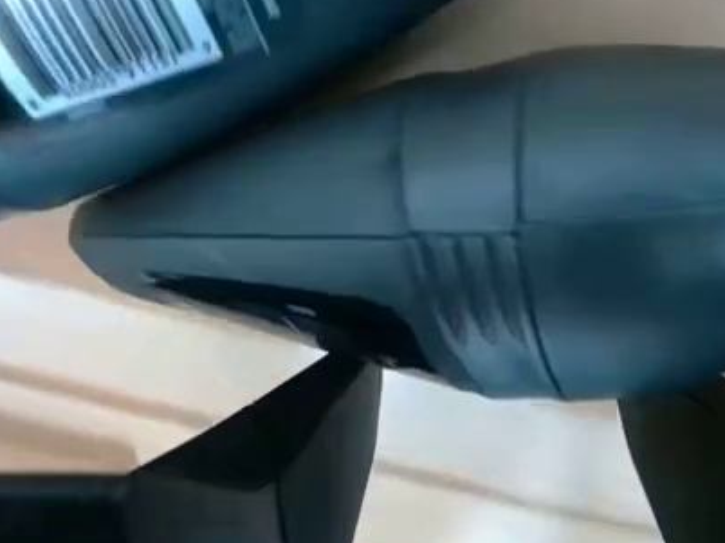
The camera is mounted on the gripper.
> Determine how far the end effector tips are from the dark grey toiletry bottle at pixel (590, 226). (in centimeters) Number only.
5.1
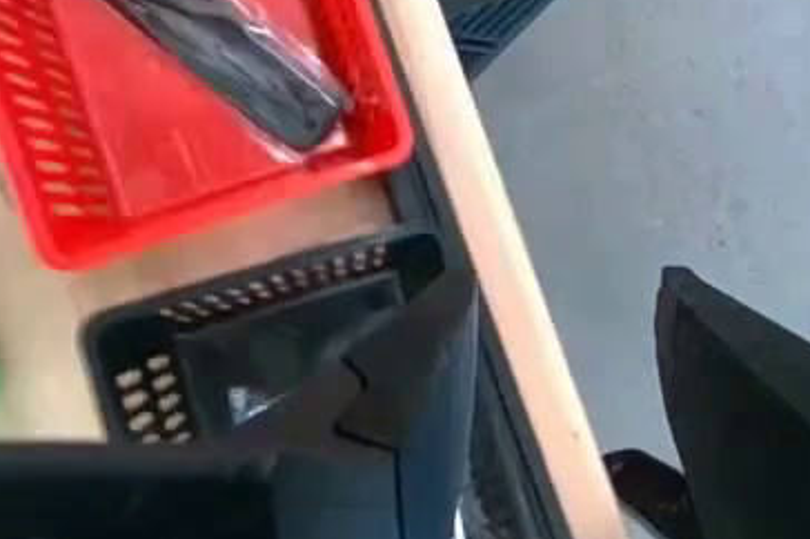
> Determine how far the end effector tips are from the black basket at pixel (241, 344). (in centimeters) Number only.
19.1
